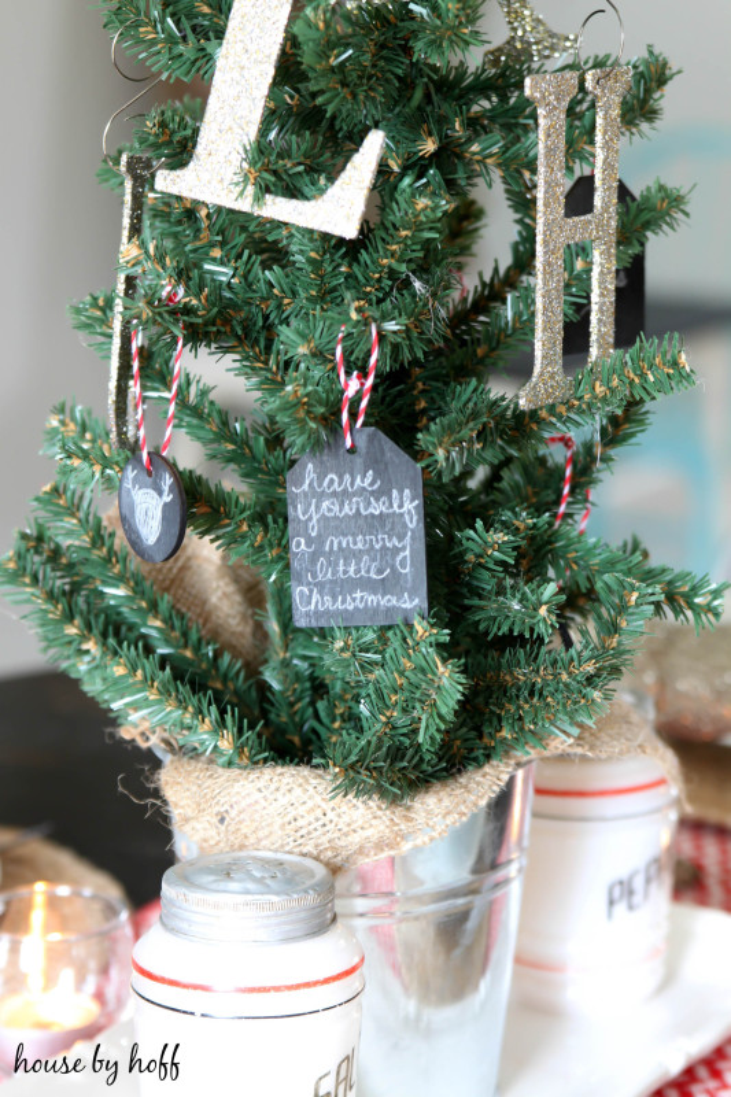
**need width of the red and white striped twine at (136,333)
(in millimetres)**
roughly 17 millimetres

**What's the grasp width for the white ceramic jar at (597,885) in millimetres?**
roughly 66 millimetres

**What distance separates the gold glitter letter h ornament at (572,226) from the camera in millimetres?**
roughly 612 millimetres

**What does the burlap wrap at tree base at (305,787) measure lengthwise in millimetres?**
roughly 212 millimetres

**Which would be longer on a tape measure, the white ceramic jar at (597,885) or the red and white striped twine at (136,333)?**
the white ceramic jar

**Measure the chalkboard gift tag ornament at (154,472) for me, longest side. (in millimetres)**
roughly 103 millimetres

